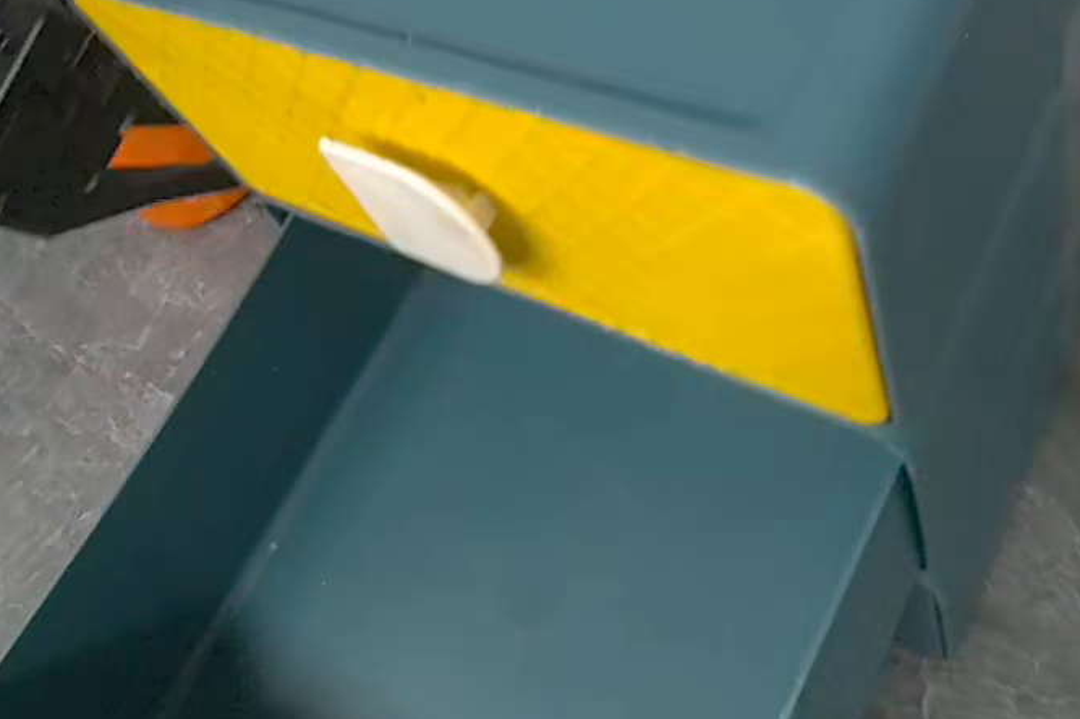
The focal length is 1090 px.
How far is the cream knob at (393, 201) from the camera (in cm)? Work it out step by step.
True span ≈ 4.3 cm
Opposite edges: (320, 153), (502, 274)
Span in pixels = sqrt((502 - 320)^2 + (274 - 153)^2) = 219 px
Distance = focal length * true span / span in pixels = 1090 * 4.3 / 219 = 21.4 cm
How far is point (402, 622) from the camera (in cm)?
30.5
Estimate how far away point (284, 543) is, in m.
0.33
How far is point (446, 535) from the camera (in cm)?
31.3
